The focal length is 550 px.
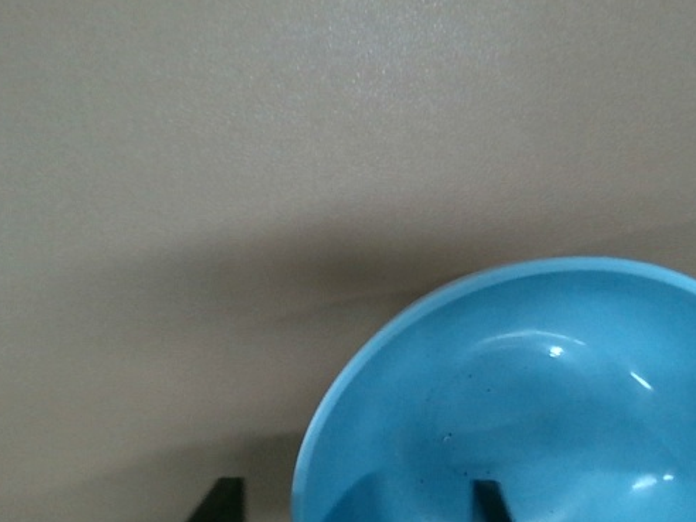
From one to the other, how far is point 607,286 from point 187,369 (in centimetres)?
13.1

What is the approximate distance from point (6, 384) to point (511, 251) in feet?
0.557

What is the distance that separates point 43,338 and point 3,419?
0.032 m

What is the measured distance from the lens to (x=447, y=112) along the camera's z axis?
0.166 metres

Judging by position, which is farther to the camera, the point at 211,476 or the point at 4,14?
the point at 211,476

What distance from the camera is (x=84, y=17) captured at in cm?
16.6

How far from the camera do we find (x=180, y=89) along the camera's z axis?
16.8cm

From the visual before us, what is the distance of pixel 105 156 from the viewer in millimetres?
172

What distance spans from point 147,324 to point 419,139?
0.104m

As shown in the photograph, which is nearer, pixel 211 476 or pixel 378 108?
pixel 378 108

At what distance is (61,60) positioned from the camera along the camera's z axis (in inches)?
6.60

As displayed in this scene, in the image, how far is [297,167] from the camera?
6.69 inches

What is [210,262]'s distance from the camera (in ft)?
0.577

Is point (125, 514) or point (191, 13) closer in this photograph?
point (191, 13)

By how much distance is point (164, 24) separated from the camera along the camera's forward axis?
0.165m

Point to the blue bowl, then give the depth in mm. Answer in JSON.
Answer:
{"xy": [556, 419], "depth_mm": 166}

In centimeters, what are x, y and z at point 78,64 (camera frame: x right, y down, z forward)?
(-7.7, -5.6, 16.8)

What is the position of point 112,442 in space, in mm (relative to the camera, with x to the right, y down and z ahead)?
(-79, 61, 187)
